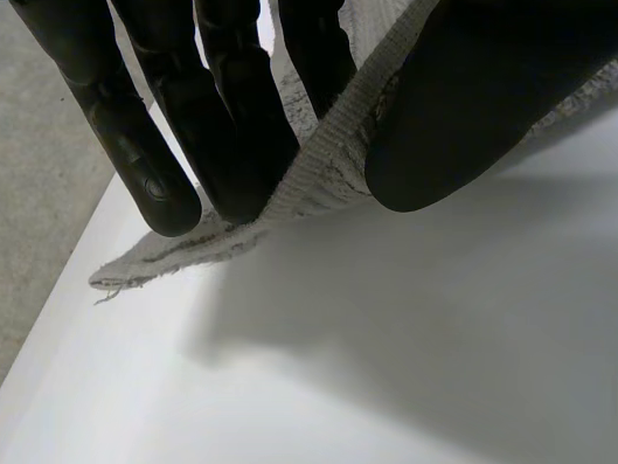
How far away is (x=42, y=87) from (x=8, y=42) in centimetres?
5.3

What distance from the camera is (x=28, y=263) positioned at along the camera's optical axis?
1.594 ft

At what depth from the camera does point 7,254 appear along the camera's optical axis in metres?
0.474

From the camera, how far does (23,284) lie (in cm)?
48.3

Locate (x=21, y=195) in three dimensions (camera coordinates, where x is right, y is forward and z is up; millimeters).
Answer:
(-310, 482, 39)

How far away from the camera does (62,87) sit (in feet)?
1.659

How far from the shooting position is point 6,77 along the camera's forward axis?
0.472m

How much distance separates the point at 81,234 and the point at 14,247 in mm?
68

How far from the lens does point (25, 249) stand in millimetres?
484

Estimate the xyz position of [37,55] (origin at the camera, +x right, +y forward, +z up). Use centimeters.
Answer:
(-29.9, 49.0, 19.5)

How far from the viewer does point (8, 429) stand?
1.212 ft

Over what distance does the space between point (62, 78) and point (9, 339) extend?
0.960 feet

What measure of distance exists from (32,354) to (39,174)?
0.195 m

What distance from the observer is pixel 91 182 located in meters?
0.525

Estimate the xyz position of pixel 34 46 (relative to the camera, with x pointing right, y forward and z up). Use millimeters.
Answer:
(-302, 488, 204)

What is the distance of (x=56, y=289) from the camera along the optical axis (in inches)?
19.04
